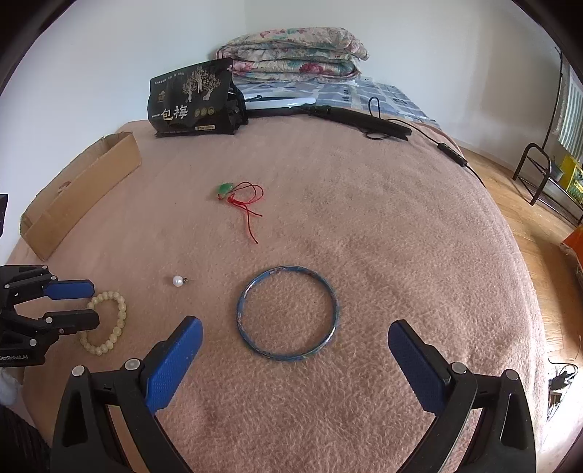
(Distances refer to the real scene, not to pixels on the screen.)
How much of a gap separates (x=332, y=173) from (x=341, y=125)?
200mm

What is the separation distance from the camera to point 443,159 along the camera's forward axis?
0.311 meters

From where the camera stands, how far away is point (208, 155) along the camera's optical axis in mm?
305

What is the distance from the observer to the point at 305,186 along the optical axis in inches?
9.37

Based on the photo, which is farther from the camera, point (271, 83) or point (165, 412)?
point (271, 83)

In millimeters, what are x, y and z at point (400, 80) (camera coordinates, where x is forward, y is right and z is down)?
(1048, 728, -1159)

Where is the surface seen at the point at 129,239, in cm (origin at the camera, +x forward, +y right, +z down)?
(19.6, -17.7, -1.4)

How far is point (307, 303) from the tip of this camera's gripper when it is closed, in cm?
2.5

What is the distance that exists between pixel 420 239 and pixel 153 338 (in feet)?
0.792

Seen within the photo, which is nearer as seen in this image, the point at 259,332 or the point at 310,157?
the point at 259,332

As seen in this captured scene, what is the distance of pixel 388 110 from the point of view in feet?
1.729

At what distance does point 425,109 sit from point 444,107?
0.516 ft

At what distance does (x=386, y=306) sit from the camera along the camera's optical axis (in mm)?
149

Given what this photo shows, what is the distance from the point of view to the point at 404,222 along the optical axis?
0.663 ft

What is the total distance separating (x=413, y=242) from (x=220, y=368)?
18.8 cm

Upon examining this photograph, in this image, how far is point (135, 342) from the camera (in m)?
0.130

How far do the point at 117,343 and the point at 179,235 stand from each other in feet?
0.382

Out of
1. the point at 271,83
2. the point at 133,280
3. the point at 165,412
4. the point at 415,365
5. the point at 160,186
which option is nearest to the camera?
the point at 415,365

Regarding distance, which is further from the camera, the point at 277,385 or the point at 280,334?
the point at 280,334

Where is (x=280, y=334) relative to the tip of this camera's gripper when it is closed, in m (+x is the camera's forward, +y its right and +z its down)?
(0.011, -0.009, 0.017)

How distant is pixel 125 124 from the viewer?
51.1 cm

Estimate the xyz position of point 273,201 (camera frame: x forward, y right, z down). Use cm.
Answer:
(22.2, -1.9, -5.2)

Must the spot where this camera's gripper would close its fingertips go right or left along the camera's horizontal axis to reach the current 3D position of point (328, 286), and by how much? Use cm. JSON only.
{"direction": "right", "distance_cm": 2.5}

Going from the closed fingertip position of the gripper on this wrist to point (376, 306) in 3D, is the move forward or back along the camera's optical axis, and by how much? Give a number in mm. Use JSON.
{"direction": "forward", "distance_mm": 20}

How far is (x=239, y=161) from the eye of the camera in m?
0.284

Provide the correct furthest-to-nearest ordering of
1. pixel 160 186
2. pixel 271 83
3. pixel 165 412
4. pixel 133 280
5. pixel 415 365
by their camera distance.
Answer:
pixel 271 83, pixel 160 186, pixel 133 280, pixel 165 412, pixel 415 365

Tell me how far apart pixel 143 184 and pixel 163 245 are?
154mm
